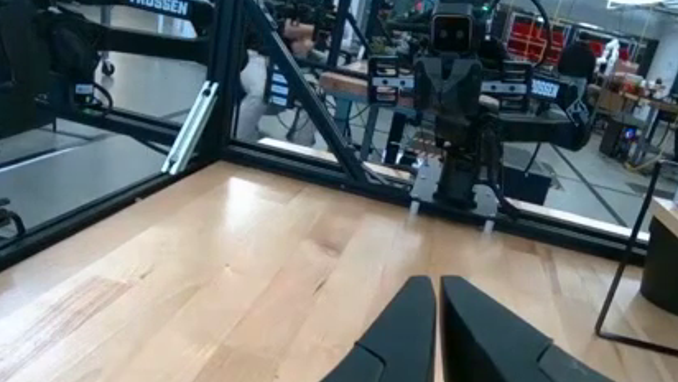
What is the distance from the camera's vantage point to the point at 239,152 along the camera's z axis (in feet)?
2.706

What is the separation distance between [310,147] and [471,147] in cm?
31.4

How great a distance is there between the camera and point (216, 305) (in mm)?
442

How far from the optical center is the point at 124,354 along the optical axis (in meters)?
0.367

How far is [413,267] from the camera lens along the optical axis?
58.3 centimetres

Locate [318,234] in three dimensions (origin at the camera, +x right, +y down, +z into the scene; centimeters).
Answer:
(-2.2, 5.1, 62.0)

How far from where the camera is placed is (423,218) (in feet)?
2.435

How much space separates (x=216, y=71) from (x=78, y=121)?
0.838ft

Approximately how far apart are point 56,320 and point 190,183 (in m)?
0.326

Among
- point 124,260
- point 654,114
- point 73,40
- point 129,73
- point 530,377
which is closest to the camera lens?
point 530,377

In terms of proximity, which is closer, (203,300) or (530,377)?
(530,377)

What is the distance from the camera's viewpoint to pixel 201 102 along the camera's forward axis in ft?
2.544

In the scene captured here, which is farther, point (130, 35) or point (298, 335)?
point (130, 35)

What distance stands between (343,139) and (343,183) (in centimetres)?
6.5

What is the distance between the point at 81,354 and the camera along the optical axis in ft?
1.183

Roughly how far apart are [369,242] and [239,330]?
0.244 metres

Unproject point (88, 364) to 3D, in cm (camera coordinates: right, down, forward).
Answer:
(-16.0, 11.2, 35.3)

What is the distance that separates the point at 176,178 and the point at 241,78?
0.202 metres

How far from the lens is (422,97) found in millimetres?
603

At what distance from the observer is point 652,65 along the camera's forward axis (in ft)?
11.889

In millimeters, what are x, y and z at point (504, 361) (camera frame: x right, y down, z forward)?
(22, 23, 69)

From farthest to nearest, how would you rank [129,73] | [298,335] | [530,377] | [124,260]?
[129,73] > [124,260] > [298,335] > [530,377]

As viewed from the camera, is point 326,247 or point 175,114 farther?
point 175,114
